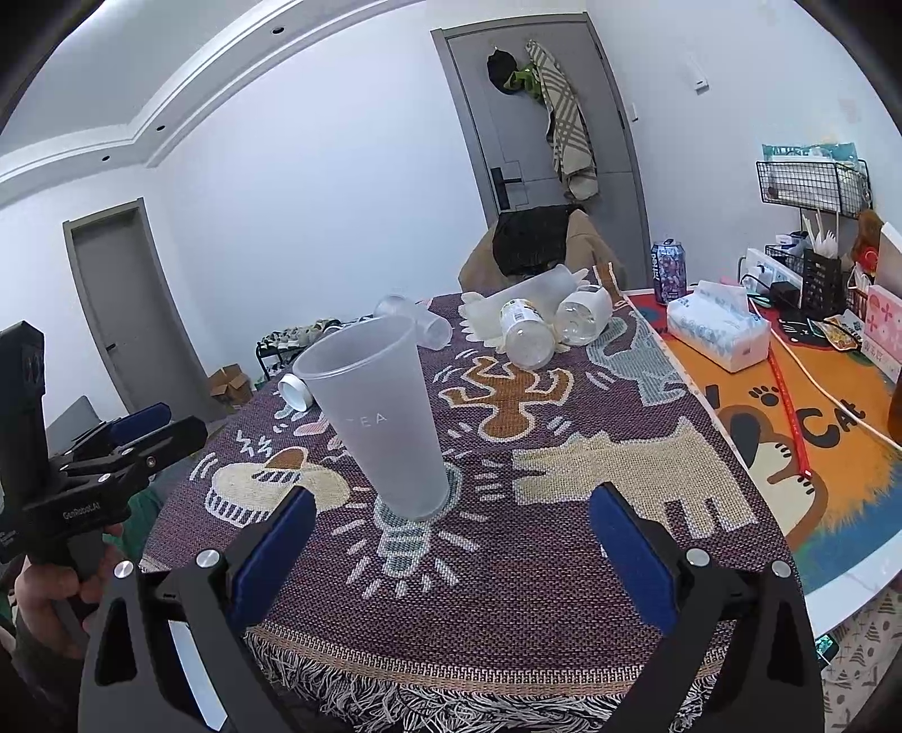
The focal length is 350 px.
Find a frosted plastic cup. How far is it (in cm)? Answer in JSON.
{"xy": [361, 372], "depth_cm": 18.9}
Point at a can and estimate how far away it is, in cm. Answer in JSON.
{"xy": [668, 258], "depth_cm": 47.1}
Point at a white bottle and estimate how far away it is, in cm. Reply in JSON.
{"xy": [527, 334], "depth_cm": 41.8}
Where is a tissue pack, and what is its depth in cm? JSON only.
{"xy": [712, 319], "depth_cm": 33.5}
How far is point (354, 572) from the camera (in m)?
0.237
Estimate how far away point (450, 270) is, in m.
1.876
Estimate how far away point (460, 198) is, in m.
1.662
